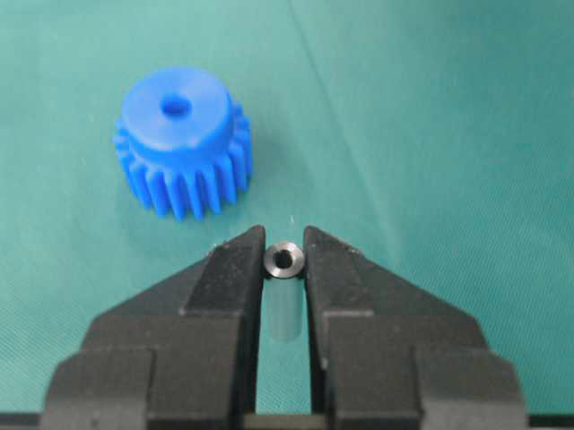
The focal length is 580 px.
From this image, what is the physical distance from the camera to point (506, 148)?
0.307m

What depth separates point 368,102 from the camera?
0.326 meters

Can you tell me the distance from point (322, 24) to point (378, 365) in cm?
31.5

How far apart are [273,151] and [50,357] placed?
146 mm

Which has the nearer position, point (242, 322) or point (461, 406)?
point (461, 406)

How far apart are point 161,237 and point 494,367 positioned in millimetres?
216

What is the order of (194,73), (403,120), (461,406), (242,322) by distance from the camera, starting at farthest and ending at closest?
(403,120) → (194,73) → (242,322) → (461,406)

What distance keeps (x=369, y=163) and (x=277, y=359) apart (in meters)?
0.115

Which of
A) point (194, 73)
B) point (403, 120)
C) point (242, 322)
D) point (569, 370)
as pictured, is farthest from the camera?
point (403, 120)

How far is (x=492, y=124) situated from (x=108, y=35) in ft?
0.765

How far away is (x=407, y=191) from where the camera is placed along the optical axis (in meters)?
0.293

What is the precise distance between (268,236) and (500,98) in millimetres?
158

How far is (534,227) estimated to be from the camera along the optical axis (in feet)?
0.920

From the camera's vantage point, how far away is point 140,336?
8.8 centimetres

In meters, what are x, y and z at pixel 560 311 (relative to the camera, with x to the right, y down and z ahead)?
(0.122, 0.039, 0.256)

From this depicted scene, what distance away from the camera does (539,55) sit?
34.6 centimetres

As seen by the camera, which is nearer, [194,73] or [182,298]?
[182,298]

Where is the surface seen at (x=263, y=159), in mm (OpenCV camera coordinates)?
(-11, -33, 304)

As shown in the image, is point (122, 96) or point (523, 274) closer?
point (523, 274)

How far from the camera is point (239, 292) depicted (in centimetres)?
10.7

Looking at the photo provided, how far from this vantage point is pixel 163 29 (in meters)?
0.360

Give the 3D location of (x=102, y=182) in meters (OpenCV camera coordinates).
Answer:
(-0.092, -0.021, 0.296)

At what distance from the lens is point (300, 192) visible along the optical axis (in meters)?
0.293
